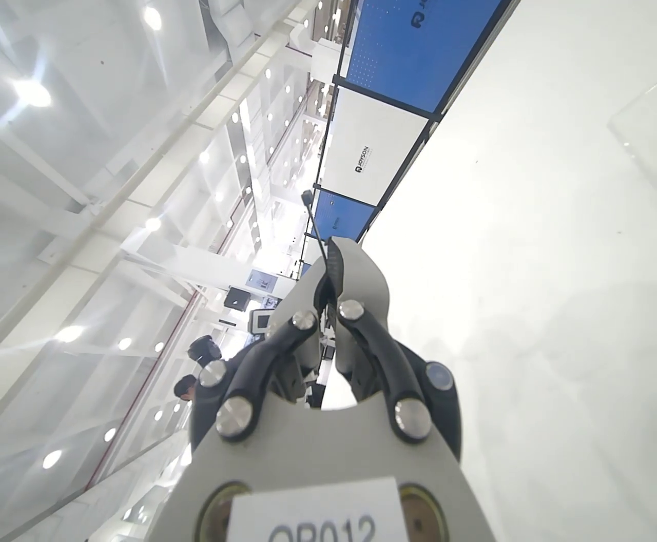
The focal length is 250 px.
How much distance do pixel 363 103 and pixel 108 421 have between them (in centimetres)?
995.6

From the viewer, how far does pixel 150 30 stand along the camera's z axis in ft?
17.63

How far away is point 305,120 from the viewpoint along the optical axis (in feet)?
30.71

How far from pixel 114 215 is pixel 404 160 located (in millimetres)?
6664

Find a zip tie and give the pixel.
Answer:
[307,199]

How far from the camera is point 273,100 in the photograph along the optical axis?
9041mm

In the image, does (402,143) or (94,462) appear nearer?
(402,143)

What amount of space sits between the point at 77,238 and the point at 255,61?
24.931 ft

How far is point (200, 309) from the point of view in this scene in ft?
26.03

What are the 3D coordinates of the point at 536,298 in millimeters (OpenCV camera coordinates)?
(136, 27, 154)

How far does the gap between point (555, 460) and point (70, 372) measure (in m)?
8.46

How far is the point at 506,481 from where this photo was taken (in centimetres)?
13.4

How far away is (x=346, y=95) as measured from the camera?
7.452 feet

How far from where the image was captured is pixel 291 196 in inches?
356.94

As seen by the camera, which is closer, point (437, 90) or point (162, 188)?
point (437, 90)

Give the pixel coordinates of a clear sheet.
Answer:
[633,128]

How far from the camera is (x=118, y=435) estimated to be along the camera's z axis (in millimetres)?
6533

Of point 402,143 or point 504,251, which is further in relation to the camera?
point 402,143

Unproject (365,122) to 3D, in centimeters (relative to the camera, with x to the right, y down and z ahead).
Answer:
(35.3, -144.7, 245.4)
